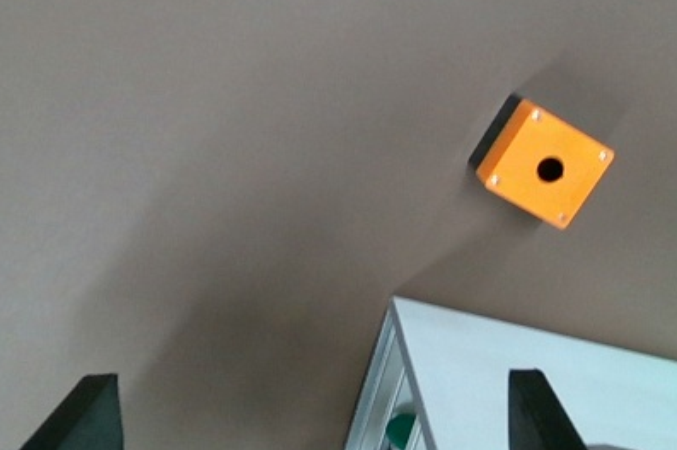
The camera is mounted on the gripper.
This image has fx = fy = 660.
For a straight-on approach to the orange box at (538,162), shift the end effector six inches to the right and zero inches up.
For the fingertips to be even with the orange box, the arm must advance fourteen inches.
